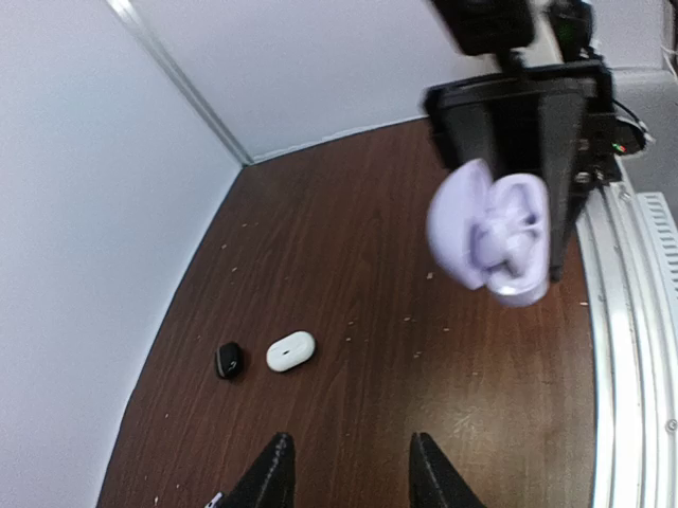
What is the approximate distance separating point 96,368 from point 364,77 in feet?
2.503

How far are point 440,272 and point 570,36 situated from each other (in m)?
0.295

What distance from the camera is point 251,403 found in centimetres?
43.1

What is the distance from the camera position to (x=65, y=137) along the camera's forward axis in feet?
1.620

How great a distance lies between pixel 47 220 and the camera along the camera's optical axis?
1.535 feet

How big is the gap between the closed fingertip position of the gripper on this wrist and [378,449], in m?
0.271

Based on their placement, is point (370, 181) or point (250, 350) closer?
point (250, 350)

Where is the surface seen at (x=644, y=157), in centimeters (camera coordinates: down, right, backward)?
(-14.9, 40.8, -35.8)

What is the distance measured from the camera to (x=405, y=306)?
41.5 cm

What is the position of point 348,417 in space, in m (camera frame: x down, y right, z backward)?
(0.166, 0.000, -0.364)

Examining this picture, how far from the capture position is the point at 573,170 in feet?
0.391

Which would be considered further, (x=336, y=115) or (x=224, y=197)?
(x=224, y=197)

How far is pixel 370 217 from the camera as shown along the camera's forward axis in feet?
1.753

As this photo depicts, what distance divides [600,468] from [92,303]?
76.1 cm

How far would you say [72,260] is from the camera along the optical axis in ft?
1.672

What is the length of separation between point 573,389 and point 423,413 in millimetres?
150

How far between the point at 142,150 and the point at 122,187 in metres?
0.100

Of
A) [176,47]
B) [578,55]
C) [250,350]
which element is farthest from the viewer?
[176,47]

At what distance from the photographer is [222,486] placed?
37.2cm

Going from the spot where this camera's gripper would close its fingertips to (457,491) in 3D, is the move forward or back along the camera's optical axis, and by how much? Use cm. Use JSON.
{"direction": "back", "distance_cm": 3.0}

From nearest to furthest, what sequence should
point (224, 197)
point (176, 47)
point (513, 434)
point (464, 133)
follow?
point (464, 133), point (513, 434), point (176, 47), point (224, 197)

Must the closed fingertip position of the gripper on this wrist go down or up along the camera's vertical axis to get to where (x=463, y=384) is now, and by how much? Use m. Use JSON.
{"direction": "down", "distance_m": 0.066}

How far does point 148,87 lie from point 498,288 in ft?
2.782

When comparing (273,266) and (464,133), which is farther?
(273,266)

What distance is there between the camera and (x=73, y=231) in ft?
1.686

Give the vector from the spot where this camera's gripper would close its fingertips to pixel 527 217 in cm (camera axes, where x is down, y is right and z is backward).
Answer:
(-7.0, 6.3, -2.3)

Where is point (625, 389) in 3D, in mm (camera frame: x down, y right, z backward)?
(114, 253, -244)
